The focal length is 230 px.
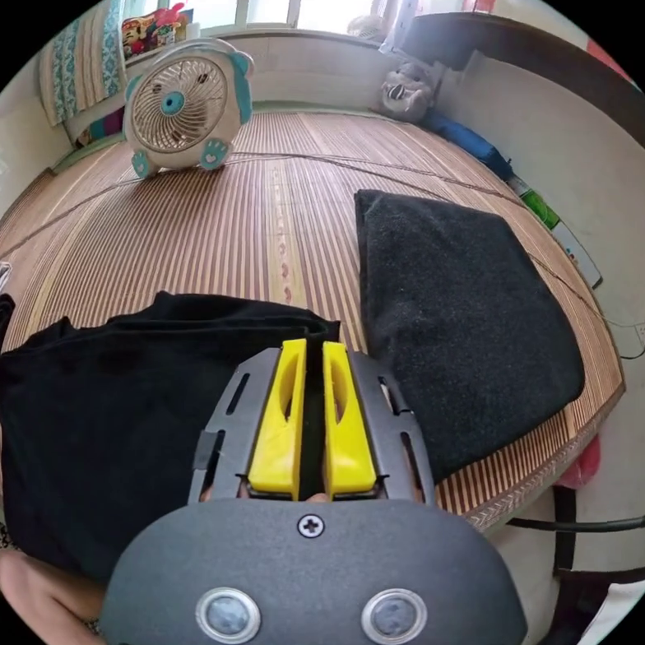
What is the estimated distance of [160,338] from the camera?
201 mm

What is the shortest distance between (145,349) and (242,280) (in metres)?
0.139

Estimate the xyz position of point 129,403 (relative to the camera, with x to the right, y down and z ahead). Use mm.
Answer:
(-188, 72, 167)

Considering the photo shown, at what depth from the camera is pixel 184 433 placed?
16.4cm

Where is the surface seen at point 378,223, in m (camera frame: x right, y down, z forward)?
(0.069, -0.123, 0.269)

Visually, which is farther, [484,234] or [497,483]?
[484,234]

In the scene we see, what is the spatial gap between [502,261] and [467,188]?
429 millimetres

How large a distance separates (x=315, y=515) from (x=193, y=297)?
0.803 feet

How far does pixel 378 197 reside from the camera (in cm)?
29.6

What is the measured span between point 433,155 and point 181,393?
0.999 meters

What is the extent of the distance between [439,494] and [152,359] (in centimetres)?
32.3

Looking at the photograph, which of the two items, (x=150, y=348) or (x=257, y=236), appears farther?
(x=257, y=236)

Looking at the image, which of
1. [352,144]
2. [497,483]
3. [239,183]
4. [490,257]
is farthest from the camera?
[352,144]

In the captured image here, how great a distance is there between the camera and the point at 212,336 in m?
0.208

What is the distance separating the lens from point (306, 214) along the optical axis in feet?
1.165

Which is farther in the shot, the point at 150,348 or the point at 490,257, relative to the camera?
the point at 490,257

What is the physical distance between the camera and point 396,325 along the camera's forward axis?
0.212 meters

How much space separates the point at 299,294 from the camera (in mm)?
275

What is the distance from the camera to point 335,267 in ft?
0.977

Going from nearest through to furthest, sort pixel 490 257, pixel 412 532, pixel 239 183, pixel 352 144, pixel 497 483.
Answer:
pixel 412 532 → pixel 497 483 → pixel 490 257 → pixel 239 183 → pixel 352 144

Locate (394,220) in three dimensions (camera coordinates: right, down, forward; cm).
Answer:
(9.3, -13.4, 28.0)

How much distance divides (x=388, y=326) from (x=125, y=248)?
41.4cm

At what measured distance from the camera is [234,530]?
3.6cm
